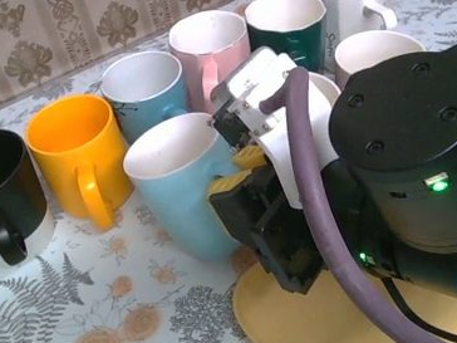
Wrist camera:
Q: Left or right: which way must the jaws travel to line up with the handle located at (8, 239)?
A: left
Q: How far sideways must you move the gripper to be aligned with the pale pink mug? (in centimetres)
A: left: 0.3 centimetres
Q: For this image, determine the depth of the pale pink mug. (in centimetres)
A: 53.2 centimetres
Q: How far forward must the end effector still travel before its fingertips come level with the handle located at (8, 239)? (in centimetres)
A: 22.0 centimetres
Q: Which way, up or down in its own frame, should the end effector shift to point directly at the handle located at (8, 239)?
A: down
